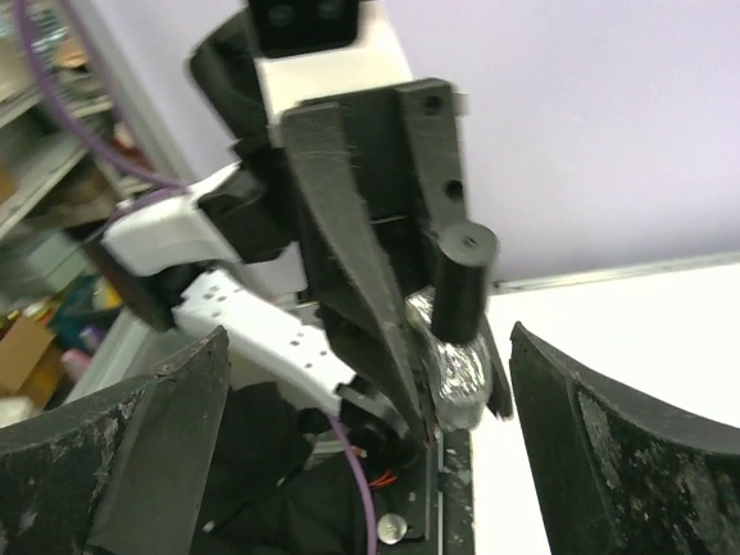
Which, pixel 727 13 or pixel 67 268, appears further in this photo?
pixel 67 268

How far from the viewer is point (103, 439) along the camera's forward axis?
0.283ft

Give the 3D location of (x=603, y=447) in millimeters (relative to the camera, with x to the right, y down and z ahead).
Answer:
(39, 29, 82)

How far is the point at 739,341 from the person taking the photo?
54.2 cm

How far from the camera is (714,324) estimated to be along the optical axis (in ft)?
1.853

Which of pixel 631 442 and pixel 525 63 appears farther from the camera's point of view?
pixel 525 63

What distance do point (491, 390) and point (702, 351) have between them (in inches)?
20.54

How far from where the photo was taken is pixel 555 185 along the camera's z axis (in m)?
0.637

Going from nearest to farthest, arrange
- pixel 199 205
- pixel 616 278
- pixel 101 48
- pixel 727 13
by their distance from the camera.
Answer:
pixel 199 205
pixel 727 13
pixel 101 48
pixel 616 278

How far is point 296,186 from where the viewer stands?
0.601 feet

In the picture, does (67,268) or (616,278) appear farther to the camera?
(67,268)

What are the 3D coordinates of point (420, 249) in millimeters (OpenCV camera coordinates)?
(21, -12, 207)

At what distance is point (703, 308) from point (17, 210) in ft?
7.318

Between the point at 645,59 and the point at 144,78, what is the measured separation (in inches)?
22.24

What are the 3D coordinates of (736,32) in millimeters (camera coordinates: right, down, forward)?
(375, -251, 494)

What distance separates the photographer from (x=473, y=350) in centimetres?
14.7

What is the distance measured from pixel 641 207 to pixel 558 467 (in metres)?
0.637

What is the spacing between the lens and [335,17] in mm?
184

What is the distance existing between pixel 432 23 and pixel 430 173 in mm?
410

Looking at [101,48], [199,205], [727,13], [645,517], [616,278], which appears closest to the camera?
[645,517]

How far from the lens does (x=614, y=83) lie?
0.542 meters

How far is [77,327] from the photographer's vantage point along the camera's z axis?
2.013 metres

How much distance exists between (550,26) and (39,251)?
2.218 meters
